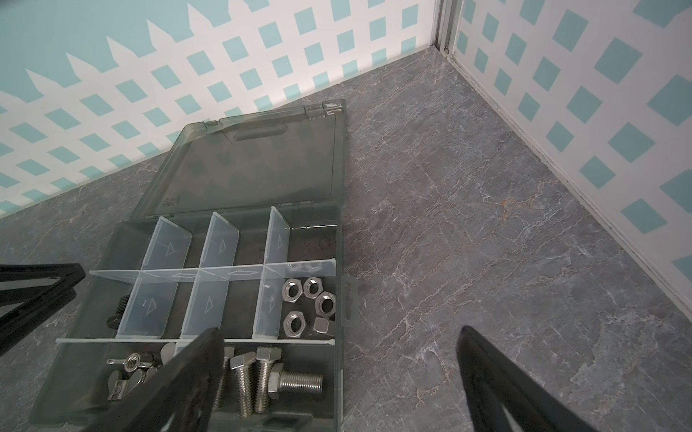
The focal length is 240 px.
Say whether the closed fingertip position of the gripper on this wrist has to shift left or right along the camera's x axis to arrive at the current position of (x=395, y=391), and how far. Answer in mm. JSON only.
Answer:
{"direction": "right", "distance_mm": 52}

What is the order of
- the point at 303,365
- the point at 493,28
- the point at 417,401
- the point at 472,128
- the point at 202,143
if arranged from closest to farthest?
the point at 417,401
the point at 303,365
the point at 472,128
the point at 493,28
the point at 202,143

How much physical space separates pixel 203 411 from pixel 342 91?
43.5cm

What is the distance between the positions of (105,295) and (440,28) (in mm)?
635

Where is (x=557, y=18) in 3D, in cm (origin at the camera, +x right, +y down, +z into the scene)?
(24.9, -20.1, 27.7)

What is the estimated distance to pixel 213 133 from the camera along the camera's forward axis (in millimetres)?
436

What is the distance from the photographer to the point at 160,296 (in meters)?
0.287

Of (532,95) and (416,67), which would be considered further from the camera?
(416,67)

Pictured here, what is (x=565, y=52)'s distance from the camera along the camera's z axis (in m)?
0.280

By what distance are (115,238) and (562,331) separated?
504 millimetres

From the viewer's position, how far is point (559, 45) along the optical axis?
0.284m

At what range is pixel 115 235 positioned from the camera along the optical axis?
0.310 m

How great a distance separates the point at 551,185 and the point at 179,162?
21.31 inches

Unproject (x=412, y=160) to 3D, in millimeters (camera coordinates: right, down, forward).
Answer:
(101, -60, 337)

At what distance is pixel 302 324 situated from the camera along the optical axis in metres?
0.252

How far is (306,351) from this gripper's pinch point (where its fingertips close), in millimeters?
184

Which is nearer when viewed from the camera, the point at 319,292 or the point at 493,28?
the point at 319,292

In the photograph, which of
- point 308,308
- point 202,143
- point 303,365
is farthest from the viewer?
point 202,143

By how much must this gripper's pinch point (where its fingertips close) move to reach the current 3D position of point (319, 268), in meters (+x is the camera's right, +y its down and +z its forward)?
(-0.020, 0.008, 0.152)

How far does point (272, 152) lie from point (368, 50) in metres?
0.261

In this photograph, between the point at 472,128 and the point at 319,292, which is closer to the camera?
the point at 319,292

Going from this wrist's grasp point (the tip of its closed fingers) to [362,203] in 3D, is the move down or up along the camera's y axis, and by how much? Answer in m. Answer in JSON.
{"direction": "up", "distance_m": 0.054}

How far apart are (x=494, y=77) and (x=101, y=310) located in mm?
632

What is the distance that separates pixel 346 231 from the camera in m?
0.307

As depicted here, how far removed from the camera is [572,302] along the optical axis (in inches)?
9.06

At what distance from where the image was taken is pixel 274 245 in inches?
10.49

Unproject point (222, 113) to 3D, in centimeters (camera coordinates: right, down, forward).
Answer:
(-22.6, -16.7, 46.5)
